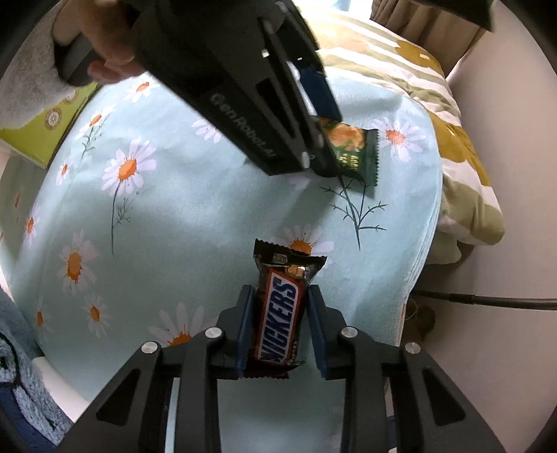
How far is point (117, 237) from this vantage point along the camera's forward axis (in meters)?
0.14

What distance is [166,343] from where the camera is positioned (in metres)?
0.13

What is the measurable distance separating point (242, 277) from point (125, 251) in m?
0.10

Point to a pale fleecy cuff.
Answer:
[33, 78]

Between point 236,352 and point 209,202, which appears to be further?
point 209,202

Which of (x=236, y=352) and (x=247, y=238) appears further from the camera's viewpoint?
(x=247, y=238)

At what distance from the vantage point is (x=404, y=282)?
0.316ft

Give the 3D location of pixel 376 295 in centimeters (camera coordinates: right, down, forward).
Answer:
(6.1, 3.6, 12.0)

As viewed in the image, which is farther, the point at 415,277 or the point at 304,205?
the point at 304,205

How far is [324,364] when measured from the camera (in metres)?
0.07

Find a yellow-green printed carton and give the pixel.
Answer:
(45, 128)

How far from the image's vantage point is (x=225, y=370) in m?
0.07

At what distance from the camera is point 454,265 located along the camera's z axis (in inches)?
20.14

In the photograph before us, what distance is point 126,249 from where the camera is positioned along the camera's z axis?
14.2 cm

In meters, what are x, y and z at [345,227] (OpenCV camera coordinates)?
(0.049, -0.007, 0.149)

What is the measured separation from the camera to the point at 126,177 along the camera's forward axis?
15.7 centimetres

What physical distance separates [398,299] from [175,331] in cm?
14.5

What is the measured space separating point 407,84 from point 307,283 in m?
0.74

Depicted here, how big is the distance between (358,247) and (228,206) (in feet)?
0.32
